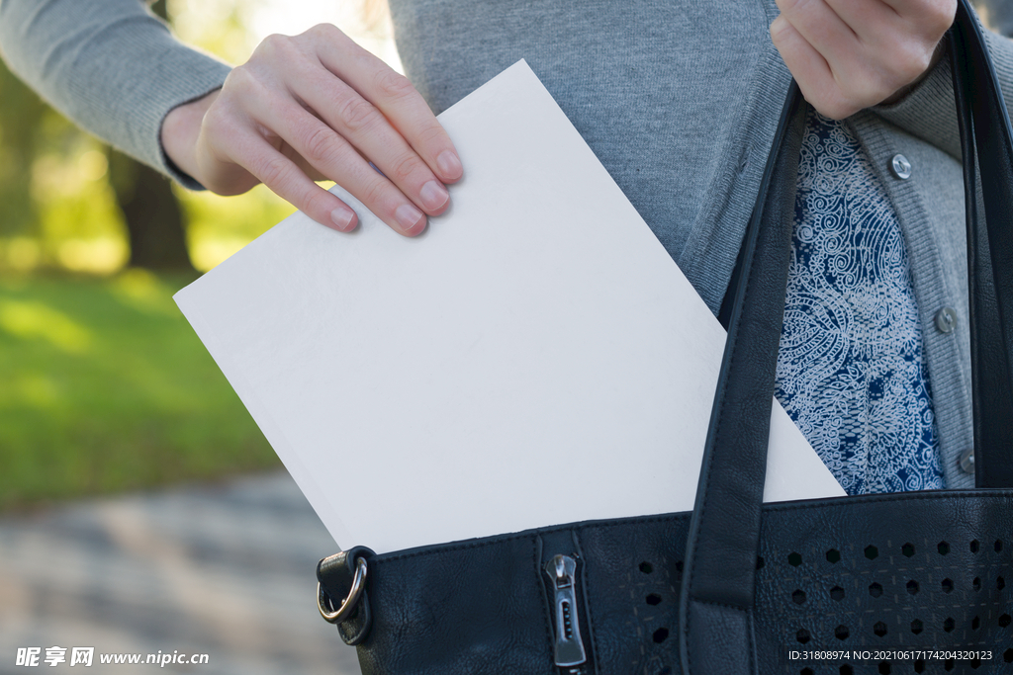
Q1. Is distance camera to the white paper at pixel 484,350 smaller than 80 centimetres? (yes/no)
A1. yes

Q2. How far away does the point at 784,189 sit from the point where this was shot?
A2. around 53.0 centimetres

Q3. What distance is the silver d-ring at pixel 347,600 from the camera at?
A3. around 49.8 centimetres

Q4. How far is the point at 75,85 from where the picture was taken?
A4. around 71.1 centimetres

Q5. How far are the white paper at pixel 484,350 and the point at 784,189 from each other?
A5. around 17.0 centimetres

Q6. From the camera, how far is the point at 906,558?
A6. around 49.1 centimetres

